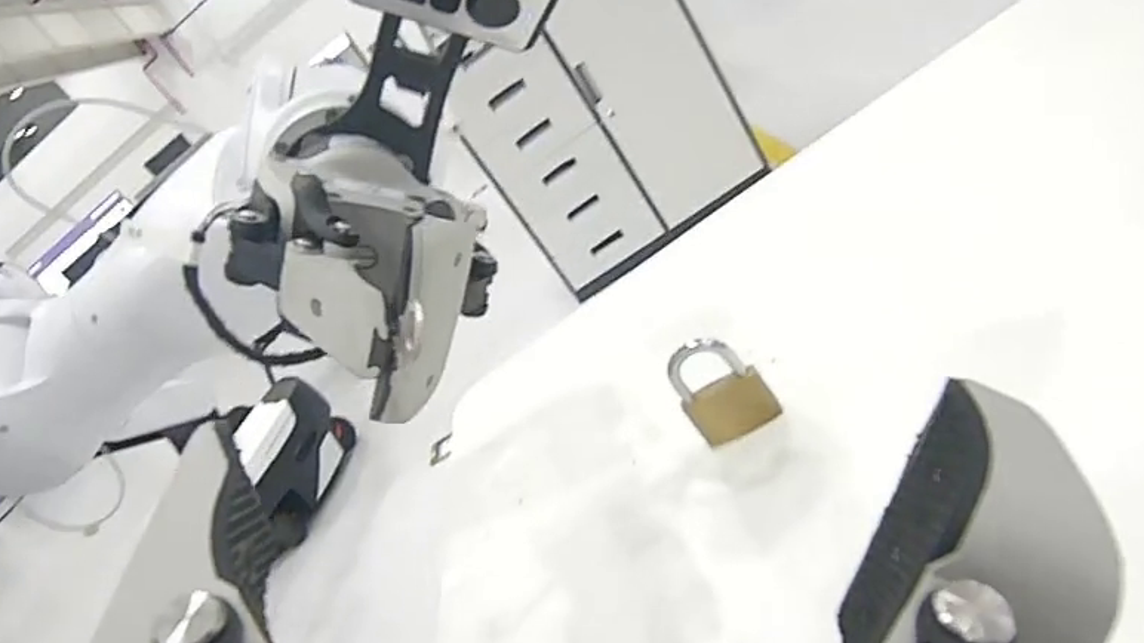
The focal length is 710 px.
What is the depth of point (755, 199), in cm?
56.1
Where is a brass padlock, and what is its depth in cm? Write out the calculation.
Position in the image: (731, 405)
Edges: (685, 411), (751, 367)
Apparent size = √((751 - 685)² + (411 - 367)²) = 79 px
Actual size ≈ 4.1 cm
Depth = focal length × actual size / apparent size = 710 × 4.1 / 79 = 36.8 cm
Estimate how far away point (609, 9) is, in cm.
187.5
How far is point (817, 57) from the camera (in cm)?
265.9
